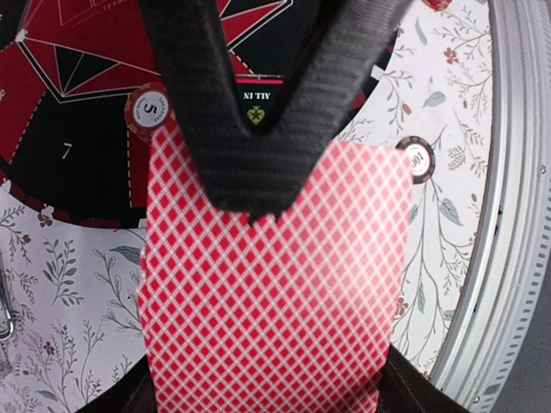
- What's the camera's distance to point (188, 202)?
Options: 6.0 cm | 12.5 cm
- 6.0 cm
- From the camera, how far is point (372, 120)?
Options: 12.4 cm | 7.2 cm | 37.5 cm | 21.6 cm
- 21.6 cm
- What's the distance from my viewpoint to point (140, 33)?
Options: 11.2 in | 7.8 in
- 7.8 in
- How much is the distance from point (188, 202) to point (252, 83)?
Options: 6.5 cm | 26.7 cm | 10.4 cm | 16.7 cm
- 16.7 cm
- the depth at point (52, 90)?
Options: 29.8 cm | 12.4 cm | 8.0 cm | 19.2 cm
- 19.2 cm
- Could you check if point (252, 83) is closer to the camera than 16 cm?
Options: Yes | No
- No
